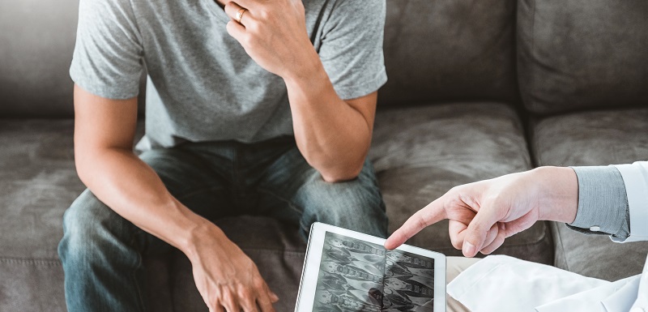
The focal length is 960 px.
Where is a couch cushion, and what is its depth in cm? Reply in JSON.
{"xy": [451, 163], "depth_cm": 161.8}
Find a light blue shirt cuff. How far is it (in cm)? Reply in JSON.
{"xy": [602, 203], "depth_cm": 117.9}
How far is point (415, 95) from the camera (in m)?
1.826
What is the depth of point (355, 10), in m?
1.412
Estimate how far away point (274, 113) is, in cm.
152.2
